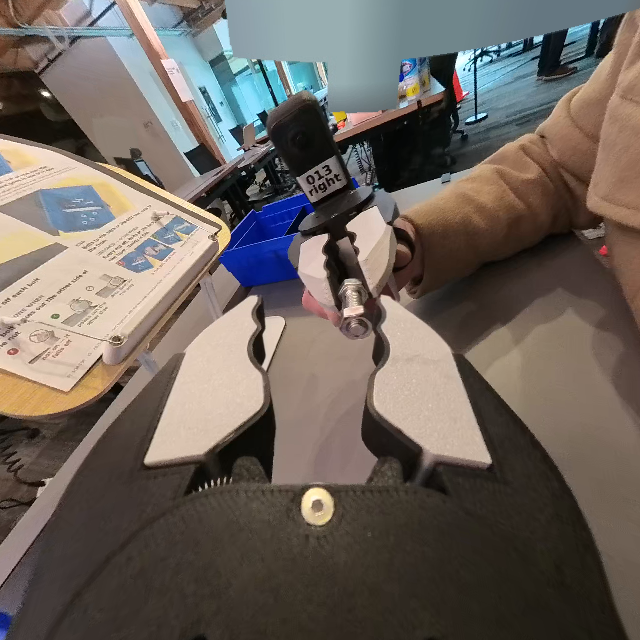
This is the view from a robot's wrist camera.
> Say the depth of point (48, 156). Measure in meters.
0.367 meters
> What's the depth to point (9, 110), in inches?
188.5 inches
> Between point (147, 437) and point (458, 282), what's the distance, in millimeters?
413 millimeters
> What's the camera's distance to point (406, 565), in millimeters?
42 millimeters
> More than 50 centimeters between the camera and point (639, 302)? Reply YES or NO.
NO
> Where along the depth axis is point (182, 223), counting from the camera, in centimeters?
39.3 centimeters
